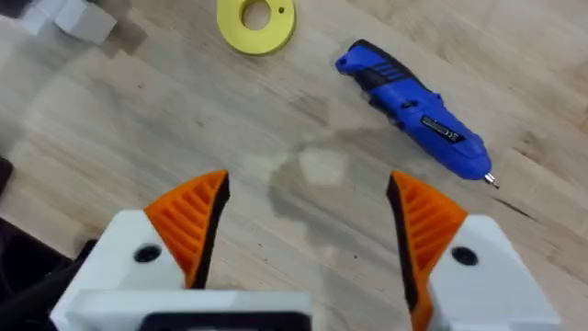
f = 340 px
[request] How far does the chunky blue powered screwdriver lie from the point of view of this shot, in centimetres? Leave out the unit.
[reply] 35.9
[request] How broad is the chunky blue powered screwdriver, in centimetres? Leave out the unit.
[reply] 5.3
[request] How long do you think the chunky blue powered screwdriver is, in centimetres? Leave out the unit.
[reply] 19.8
